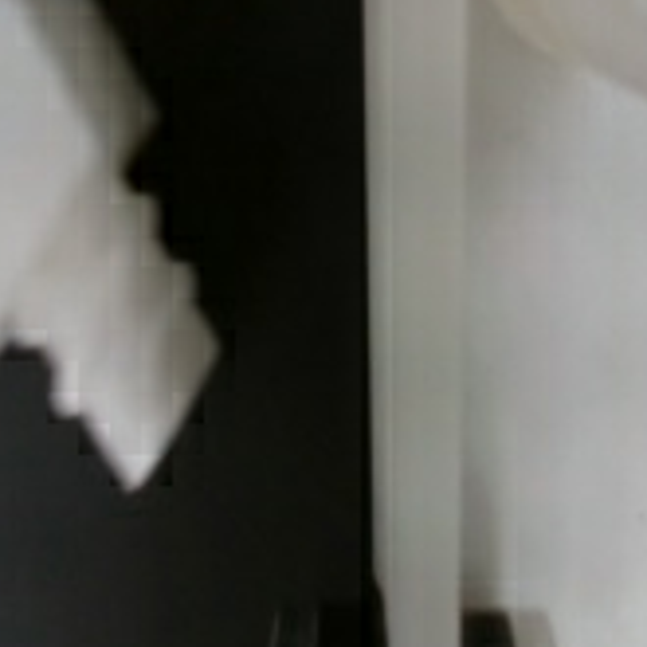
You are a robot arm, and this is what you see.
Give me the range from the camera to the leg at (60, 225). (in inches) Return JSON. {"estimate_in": 3.4}
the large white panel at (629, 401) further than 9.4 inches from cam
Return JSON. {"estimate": false}
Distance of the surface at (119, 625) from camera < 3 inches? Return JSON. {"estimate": false}
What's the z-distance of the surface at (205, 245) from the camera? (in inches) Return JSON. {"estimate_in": 4.9}
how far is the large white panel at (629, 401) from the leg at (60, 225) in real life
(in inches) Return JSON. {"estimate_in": 4.1}
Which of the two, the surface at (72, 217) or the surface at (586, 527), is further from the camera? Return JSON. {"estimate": "surface at (586, 527)"}
